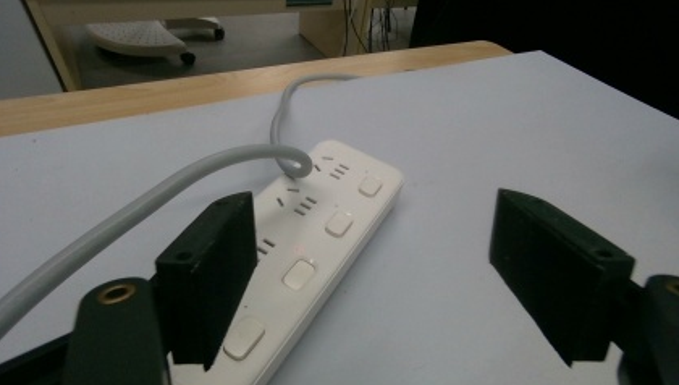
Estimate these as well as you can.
<question>How much distance separates the camera from the strip at x=340, y=214 (centimeters)? Tell me briefly.</question>
<answer>21.6cm or so.</answer>
<question>Measure the straight-line distance from the spot at x=259, y=321 to the strip at x=340, y=214. In centimeters, please. Tell me briefly.</question>
<answer>approx 8.0cm</answer>
<question>What's the camera depth reading for the spot at x=422, y=50 (centimeters)? Answer in a sentence.</question>
<answer>The camera is 54.5cm from the spot at x=422, y=50.</answer>
<question>Depth check: is the spot at x=607, y=334 in front of the spot at x=259, y=321 from the camera's point of view?</question>
<answer>yep</answer>
